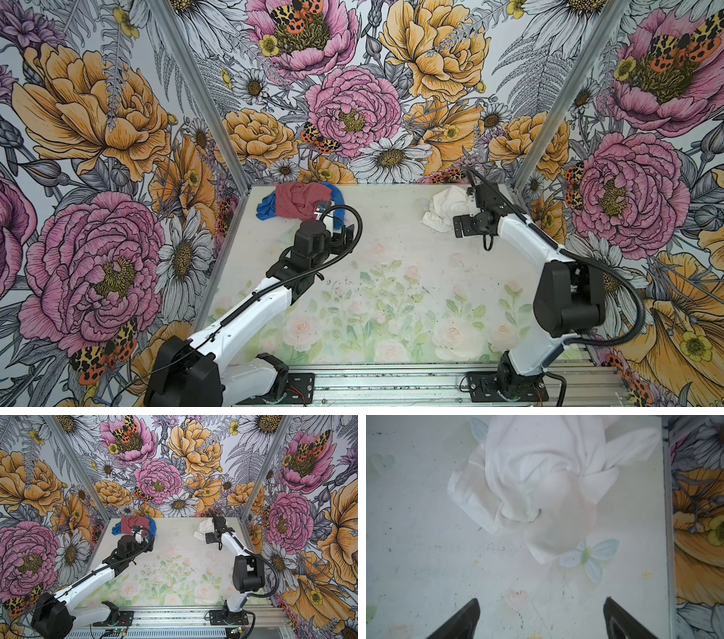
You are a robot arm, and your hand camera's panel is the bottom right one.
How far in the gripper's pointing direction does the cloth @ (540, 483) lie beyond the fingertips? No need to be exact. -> ~10 cm
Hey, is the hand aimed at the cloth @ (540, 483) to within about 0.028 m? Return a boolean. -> false
